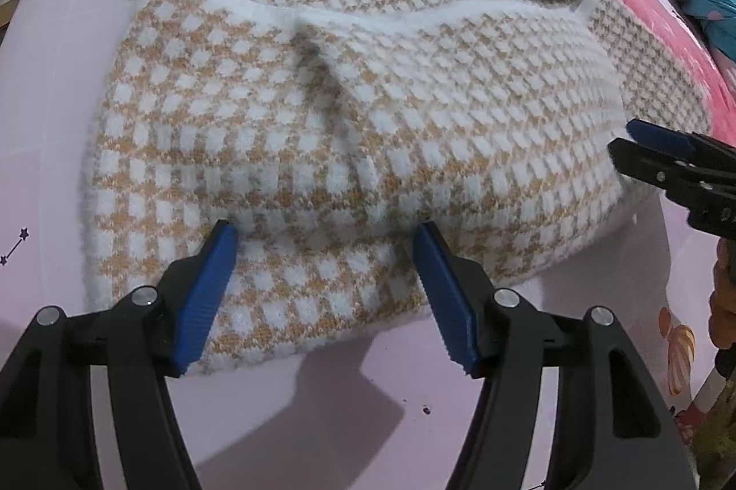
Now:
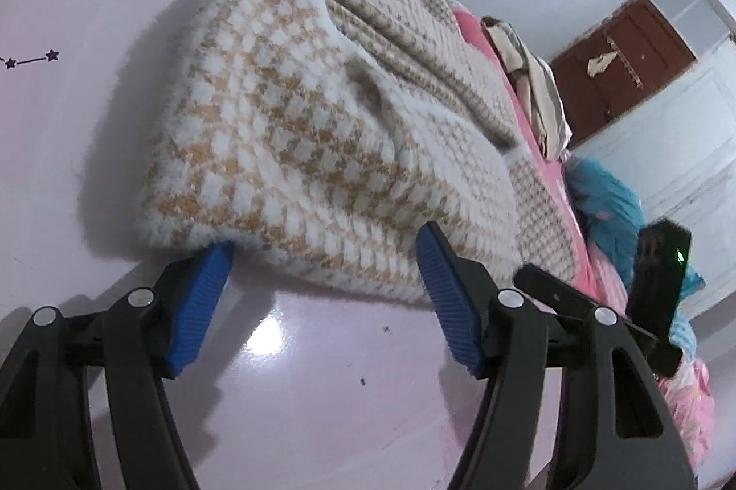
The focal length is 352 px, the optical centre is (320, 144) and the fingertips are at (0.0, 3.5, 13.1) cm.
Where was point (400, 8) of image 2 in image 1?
out of view
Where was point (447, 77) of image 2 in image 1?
out of view
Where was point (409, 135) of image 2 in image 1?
[368, 126]
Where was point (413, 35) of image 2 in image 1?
out of view
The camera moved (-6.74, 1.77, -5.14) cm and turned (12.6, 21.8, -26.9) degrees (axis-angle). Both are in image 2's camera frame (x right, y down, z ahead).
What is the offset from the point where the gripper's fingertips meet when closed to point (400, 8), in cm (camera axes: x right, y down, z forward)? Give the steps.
In image 1: out of view, so can't triangulate
Depth by eye ≈ 32.0 cm
Right of the camera ≈ 7.9 cm
Down from the camera ≈ -13.4 cm
Offset = (right, down, depth) − fingertips = (7.9, -13.4, 32.0) − (0.0, 3.5, 13.1) = (7.9, -16.9, 18.9) cm
Between the fingers? no
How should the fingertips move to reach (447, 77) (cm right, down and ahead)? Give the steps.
In image 1: out of view, so can't triangulate
Depth by eye ≈ 30.5 cm
Right of the camera ≈ 11.8 cm
Down from the camera ≈ -6.3 cm
Offset = (right, down, depth) − fingertips = (11.8, -6.3, 30.5) − (0.0, 3.5, 13.1) = (11.8, -9.8, 17.4) cm
Between the fingers? no
